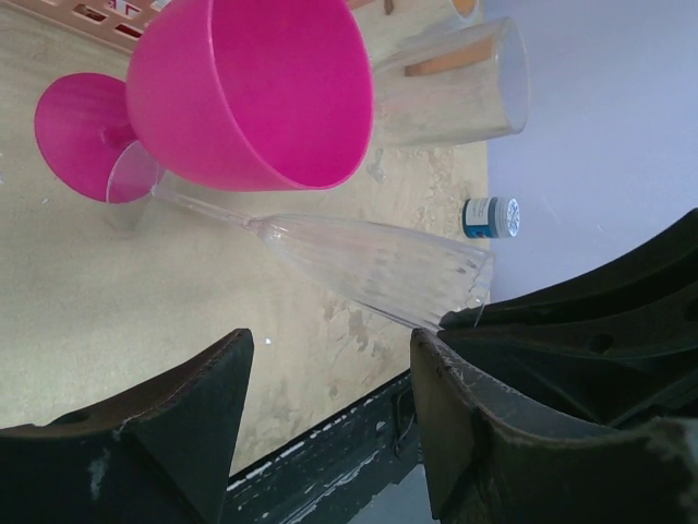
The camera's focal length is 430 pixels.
depth reading for the spot at (159, 143): 16 centimetres
depth to the spot at (11, 384): 22 centimetres
the spot at (293, 252)-the spot at (430, 397) closer to camera: The spot at (430, 397)
viewer distance to the spot at (470, 93): 19 centimetres
the spot at (464, 429) distance from lens: 8 centimetres
the spot at (53, 46) range from camera: 23 centimetres
